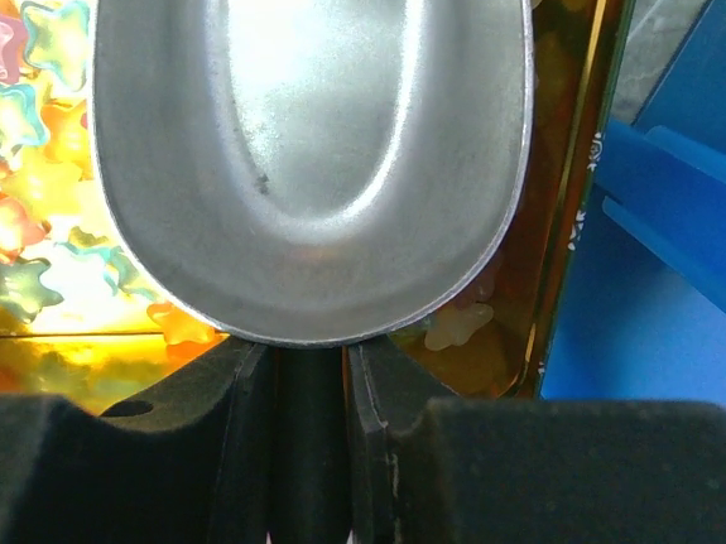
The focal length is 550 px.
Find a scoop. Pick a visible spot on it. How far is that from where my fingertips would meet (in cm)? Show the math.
Where the fingertips would meet: at (314, 307), depth: about 14.9 cm
Scoop: at (312, 67), depth: about 12.6 cm
Forward = object depth - fingertip depth = 12.6 - 14.9 = -2.3 cm
Right of the fingertips: about 0.0 cm
Down from the fingertips: about -5.8 cm
Distance = sqrt(forward^2 + right^2 + down^2) = sqrt((-2.3)^2 + 0.0^2 + (-5.8)^2) = 6.2 cm
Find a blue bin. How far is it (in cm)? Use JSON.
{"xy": [710, 309], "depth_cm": 10.2}
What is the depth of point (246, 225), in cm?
12.4
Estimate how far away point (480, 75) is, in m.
0.113
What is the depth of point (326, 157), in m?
0.129
